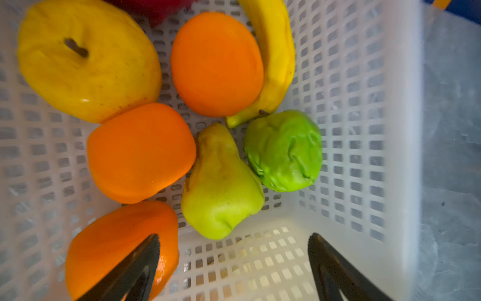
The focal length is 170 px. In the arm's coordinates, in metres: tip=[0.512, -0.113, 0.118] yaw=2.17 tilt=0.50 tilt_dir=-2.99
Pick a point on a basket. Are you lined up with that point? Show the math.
Basket: pixel (356, 85)
Going straight down, the gripper lands at: (227, 221)
Gap right in the picture ≈ 0.098 m
Gap up in the picture ≈ 0.093 m
Picture right, in the arm's axes = (cos(yaw), sin(yaw)) = (cos(2.17), sin(2.17)) = (-0.564, 0.826)
Picture up, in the arm's axes = (-sin(yaw), cos(yaw)) = (-0.826, -0.564)
Move = gap right × picture right + gap up × picture up = 0.098 × (-0.564, 0.826) + 0.093 × (-0.826, -0.564) = (-0.132, 0.028) m
New position = tip + move = (0.512, -0.113) + (-0.132, 0.028) = (0.380, -0.085) m
Distance to move = √((-0.132)² + 0.028²) = 0.135 m
Lined up (within 0.02 m)? 0.135 ≥ 0.02, so no
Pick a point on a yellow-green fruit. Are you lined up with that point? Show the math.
Yellow-green fruit: pixel (89, 64)
Going straight down, the gripper lands at: (227, 221)
Gap right in the picture ≈ -0.080 m
Gap up in the picture ≈ 0.096 m
Picture right, in the arm's axes = (cos(yaw), sin(yaw)) = (cos(2.17), sin(2.17)) = (-0.564, 0.826)
Picture up, in the arm's axes = (-sin(yaw), cos(yaw)) = (-0.826, -0.564)
Move = gap right × picture right + gap up × picture up = -0.080 × (-0.564, 0.826) + 0.096 × (-0.826, -0.564) = (-0.034, -0.120) m
New position = tip + move = (0.512, -0.113) + (-0.034, -0.120) = (0.478, -0.233) m
Distance to move = √((-0.034)² + (-0.120)²) = 0.125 m
Lined up (within 0.02 m)? 0.125 ≥ 0.02, so no
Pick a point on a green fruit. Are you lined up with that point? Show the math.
Green fruit: pixel (283, 144)
Going straight down, the gripper lands at: (227, 221)
Gap right in the picture ≈ 0.042 m
Gap up in the picture ≈ 0.051 m
Picture right, in the arm's axes = (cos(yaw), sin(yaw)) = (cos(2.17), sin(2.17)) = (-0.564, 0.826)
Picture up, in the arm's axes = (-sin(yaw), cos(yaw)) = (-0.826, -0.564)
Move = gap right × picture right + gap up × picture up = 0.042 × (-0.564, 0.826) + 0.051 × (-0.826, -0.564) = (-0.066, 0.006) m
New position = tip + move = (0.512, -0.113) + (-0.066, 0.006) = (0.446, -0.107) m
Distance to move = √((-0.066)² + 0.006²) = 0.066 m
Lined up (within 0.02 m)? 0.066 ≥ 0.02, so no
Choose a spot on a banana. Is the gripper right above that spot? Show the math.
Banana: pixel (268, 15)
Going straight down, the gripper lands at: (227, 221)
Gap right in the picture ≈ 0.043 m
Gap up in the picture ≈ 0.159 m
Picture right, in the arm's axes = (cos(yaw), sin(yaw)) = (cos(2.17), sin(2.17)) = (-0.564, 0.826)
Picture up, in the arm's axes = (-sin(yaw), cos(yaw)) = (-0.826, -0.564)
Move = gap right × picture right + gap up × picture up = 0.043 × (-0.564, 0.826) + 0.159 × (-0.826, -0.564) = (-0.156, -0.054) m
New position = tip + move = (0.512, -0.113) + (-0.156, -0.054) = (0.356, -0.167) m
Distance to move = √((-0.156)² + (-0.054)²) = 0.165 m
Lined up (within 0.02 m)? 0.165 ≥ 0.02, so no
